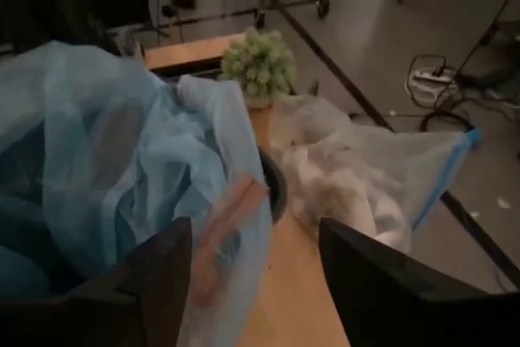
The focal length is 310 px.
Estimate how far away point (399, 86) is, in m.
2.066
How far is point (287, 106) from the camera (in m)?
0.566
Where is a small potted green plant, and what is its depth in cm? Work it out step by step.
Pixel: (257, 64)
Opposite edges: (239, 42), (282, 94)
Span in pixels = √((282 − 239)² + (94 − 42)²) = 67 px
Actual span ≈ 12.3 cm
Depth = focal length × actual span ÷ span in pixels = 310 × 12.3 ÷ 67 = 56.9 cm
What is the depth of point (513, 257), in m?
1.426
